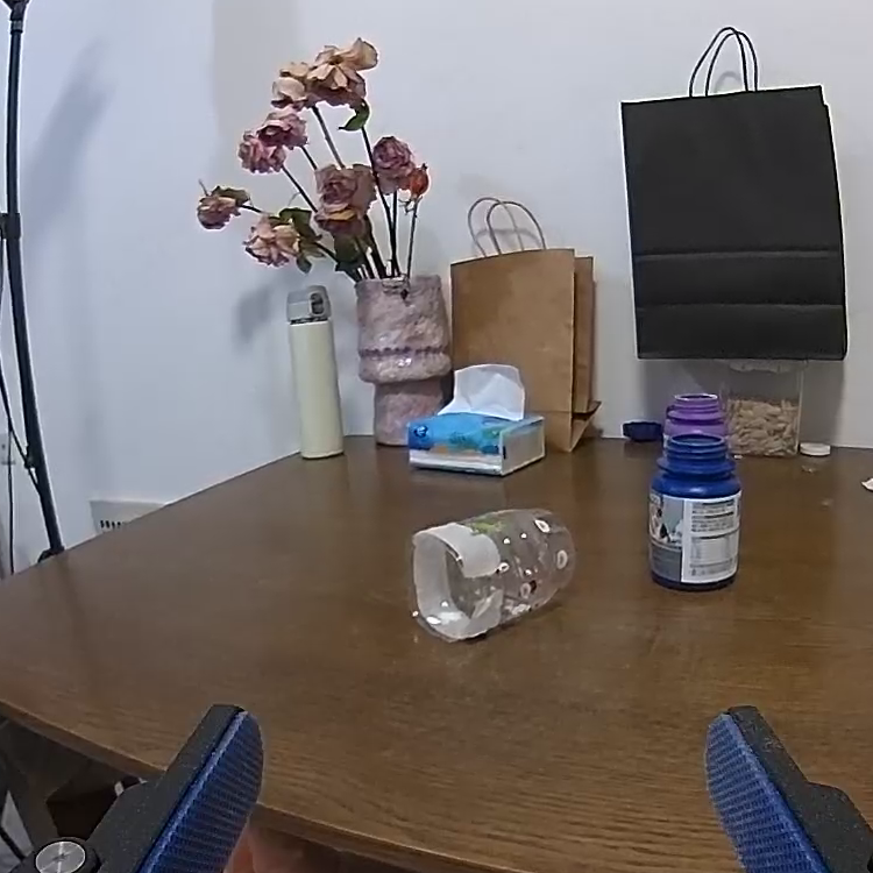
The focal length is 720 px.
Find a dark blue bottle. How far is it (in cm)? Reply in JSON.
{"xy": [698, 488], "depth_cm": 44.9}
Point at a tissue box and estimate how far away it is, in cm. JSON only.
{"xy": [452, 440], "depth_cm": 81.7}
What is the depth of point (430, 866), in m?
0.26
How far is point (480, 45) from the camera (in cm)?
88.5
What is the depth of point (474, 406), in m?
0.86
